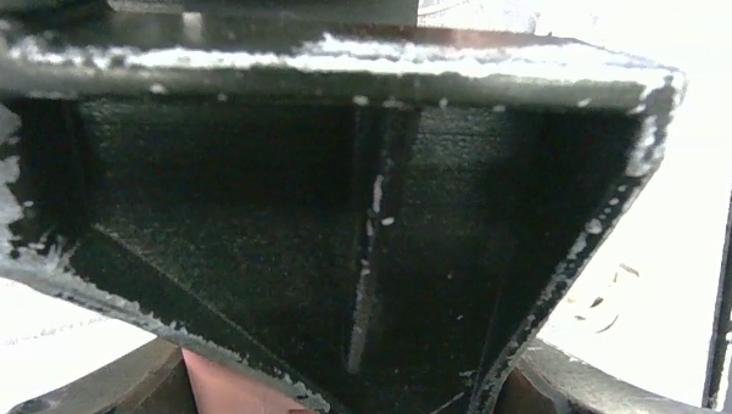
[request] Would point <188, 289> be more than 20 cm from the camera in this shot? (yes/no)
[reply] No.
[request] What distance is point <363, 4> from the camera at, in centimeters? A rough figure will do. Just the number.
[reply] 14
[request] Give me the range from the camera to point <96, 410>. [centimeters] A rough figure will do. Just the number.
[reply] 7
